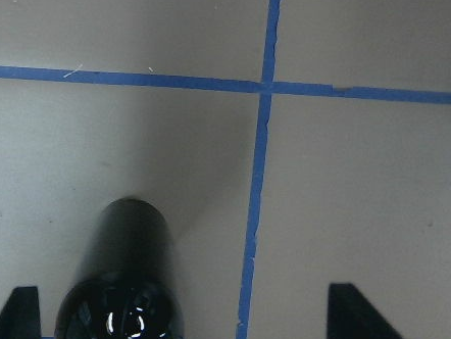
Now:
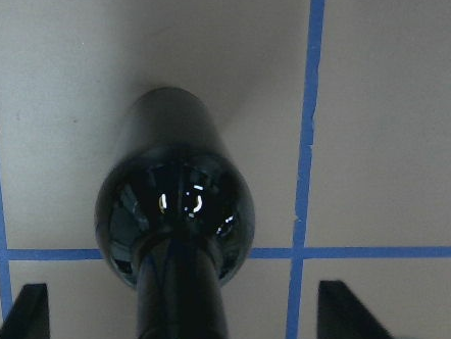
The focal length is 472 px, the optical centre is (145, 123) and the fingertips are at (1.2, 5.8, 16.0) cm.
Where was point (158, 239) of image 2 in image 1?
out of view
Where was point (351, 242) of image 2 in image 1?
out of view
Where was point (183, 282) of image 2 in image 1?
out of view
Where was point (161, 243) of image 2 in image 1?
out of view
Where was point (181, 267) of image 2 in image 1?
out of view
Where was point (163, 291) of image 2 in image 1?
out of view
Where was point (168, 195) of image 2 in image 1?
[115, 317]
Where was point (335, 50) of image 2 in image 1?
[275, 179]
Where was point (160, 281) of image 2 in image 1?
out of view
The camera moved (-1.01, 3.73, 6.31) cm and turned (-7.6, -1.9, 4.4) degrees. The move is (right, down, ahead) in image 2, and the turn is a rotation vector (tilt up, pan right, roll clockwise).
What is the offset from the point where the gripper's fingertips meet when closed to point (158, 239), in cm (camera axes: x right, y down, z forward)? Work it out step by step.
Match in image 1: out of view, so can't triangulate
Depth ~ 17.9 cm
Right of the camera = (x - centre x) * depth / focal length = (158 - 145) * 17.9 / 472 = 0.5 cm
Down from the camera = (y - centre y) * depth / focal length = (239 - 123) * 17.9 / 472 = 4.4 cm
From the fingertips = (right, down, depth) - fingertips = (0.5, 4.4, 17.9) - (1.2, 5.8, 16.0) = (-0.7, -1.4, 1.9) cm
Is that point where the fingertips would close? no
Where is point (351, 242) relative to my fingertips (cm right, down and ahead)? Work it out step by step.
Match in image 1: out of view, so can't triangulate
Depth ~ 37.6 cm
Right of the camera = (x - centre x) * depth / focal length = (351 - 145) * 37.6 / 472 = 16.4 cm
Down from the camera = (y - centre y) * depth / focal length = (242 - 123) * 37.6 / 472 = 9.5 cm
From the fingertips = (right, down, depth) - fingertips = (16.4, 9.5, 37.6) - (1.2, 5.8, 16.0) = (15.2, 3.7, 21.6) cm
Is that point where the fingertips would close? no
